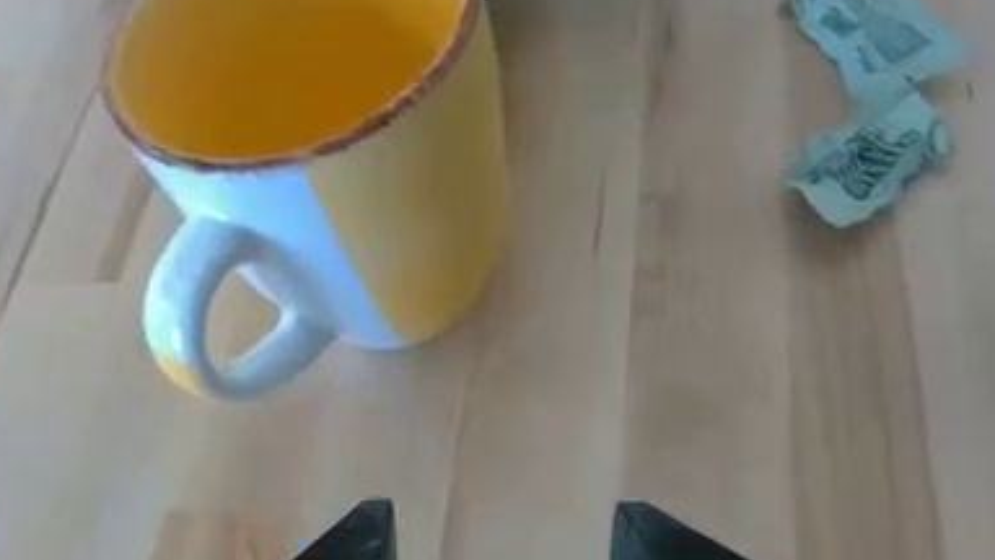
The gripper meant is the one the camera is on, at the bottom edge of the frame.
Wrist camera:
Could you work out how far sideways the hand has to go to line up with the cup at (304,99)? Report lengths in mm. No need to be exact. Centering the tool tip on the cup at (304,99) calls for a sideways translation of 45 mm to the left.
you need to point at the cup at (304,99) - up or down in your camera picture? Aiming the end effector at the cup at (304,99) requires, in the camera image, a move up.
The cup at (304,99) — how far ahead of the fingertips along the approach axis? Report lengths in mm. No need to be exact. To be level with the cup at (304,99), the gripper must still advance 147 mm.
